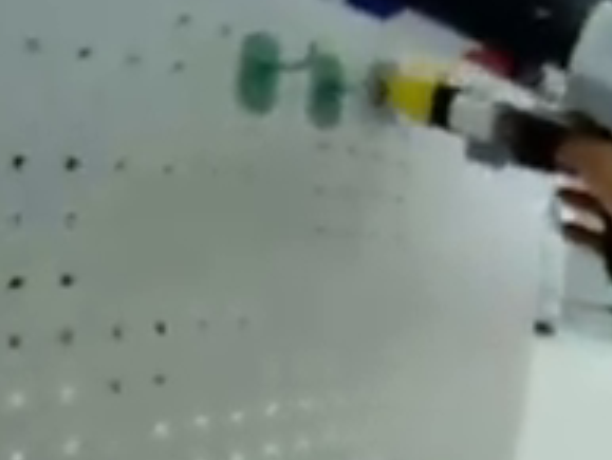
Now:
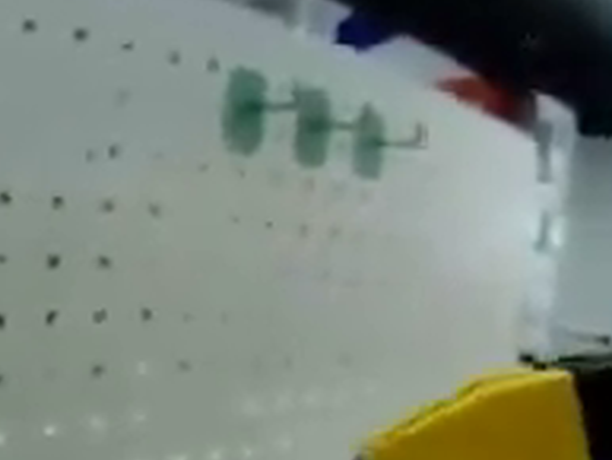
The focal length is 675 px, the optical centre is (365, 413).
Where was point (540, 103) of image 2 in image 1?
[547, 74]
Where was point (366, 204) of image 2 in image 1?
[381, 165]
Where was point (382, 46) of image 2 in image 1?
[391, 17]
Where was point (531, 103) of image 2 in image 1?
[538, 73]
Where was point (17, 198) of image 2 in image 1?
[30, 161]
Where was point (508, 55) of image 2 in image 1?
[516, 30]
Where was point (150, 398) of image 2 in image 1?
[170, 360]
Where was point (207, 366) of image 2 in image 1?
[227, 328]
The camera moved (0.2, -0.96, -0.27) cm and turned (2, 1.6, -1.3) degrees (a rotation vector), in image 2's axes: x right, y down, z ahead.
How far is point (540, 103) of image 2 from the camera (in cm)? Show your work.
In image 1: (547, 74)
Lens distortion: too large to triangulate
Estimated depth ≈ 449.8 cm
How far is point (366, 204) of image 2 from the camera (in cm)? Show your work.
In image 1: (381, 165)
Lens distortion: too large to triangulate
Estimated depth ≈ 41.7 cm
